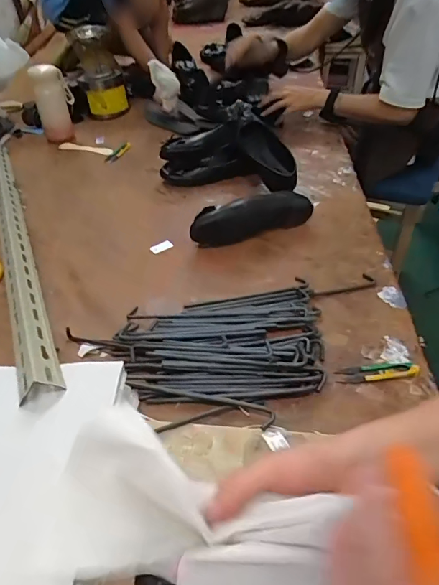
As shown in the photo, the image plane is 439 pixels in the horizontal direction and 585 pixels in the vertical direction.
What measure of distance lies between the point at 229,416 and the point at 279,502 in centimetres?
23.9

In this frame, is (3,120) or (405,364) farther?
(3,120)

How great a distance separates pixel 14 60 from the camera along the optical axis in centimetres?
102.8

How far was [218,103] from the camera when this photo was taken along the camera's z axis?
1.134 meters

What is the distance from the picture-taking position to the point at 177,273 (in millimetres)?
733

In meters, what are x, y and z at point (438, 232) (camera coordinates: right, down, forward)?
(0.811, -0.223, 1.600)

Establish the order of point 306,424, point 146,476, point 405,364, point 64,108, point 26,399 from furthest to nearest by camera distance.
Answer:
point 64,108 → point 405,364 → point 306,424 → point 26,399 → point 146,476

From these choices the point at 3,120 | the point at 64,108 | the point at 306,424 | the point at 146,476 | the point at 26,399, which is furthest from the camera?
the point at 3,120

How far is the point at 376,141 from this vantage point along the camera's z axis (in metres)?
1.167

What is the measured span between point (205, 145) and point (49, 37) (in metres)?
1.297

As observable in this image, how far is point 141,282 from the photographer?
72.8 cm

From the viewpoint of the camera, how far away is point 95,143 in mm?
1099

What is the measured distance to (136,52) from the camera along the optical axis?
4.125ft

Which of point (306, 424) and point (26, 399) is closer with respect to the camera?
point (26, 399)

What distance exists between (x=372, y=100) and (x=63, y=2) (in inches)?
37.59

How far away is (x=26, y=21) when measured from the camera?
1.690m

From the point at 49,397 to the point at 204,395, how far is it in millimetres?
176

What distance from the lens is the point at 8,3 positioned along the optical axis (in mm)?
1595

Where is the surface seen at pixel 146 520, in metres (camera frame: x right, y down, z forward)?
(-0.049, 0.151, 0.286)

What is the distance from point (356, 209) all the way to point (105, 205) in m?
0.516

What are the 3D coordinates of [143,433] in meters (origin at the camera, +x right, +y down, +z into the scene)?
(-0.053, 0.097, 0.298)

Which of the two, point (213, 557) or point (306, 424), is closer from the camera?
point (213, 557)

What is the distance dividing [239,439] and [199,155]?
656 millimetres
